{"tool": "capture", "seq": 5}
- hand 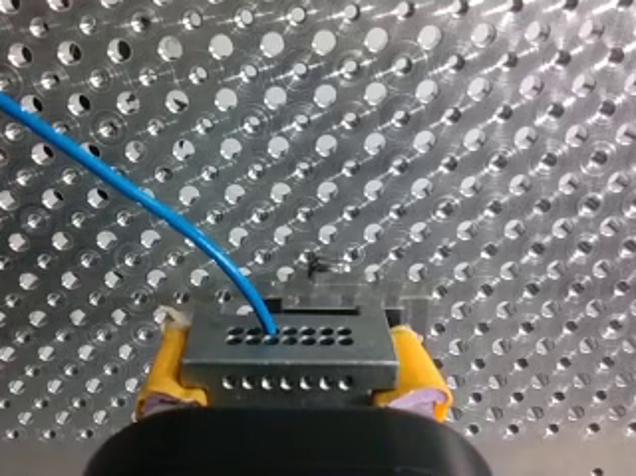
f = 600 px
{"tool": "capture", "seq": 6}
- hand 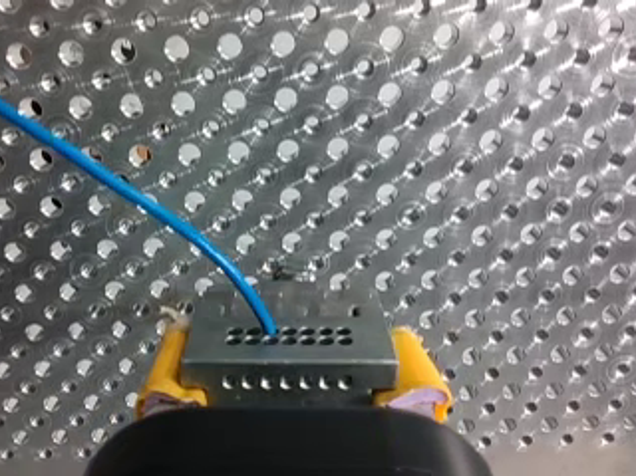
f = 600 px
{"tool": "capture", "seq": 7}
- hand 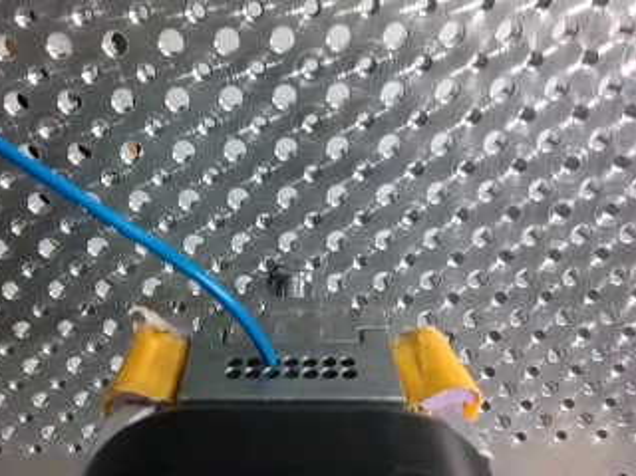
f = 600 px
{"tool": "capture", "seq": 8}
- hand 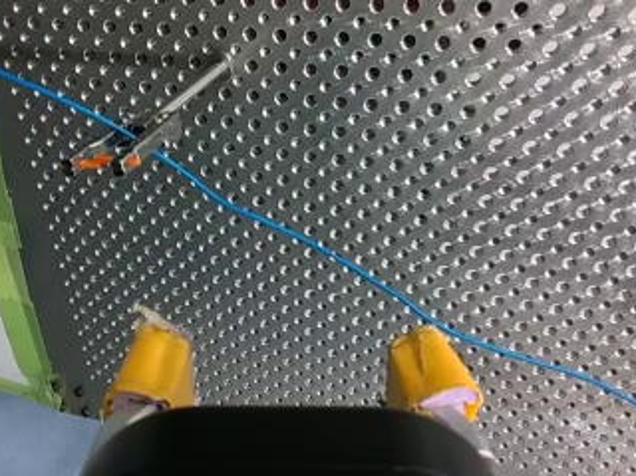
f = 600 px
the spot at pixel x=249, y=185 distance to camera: 444 millimetres
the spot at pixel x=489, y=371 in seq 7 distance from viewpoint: 285 millimetres
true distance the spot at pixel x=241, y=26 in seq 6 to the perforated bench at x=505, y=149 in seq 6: 113 millimetres
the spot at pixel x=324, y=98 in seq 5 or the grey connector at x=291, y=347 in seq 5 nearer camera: the grey connector at x=291, y=347 in seq 5
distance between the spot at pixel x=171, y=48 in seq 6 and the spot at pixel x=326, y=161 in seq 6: 73 millimetres
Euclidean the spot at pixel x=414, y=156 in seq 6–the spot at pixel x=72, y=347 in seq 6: 176 millimetres
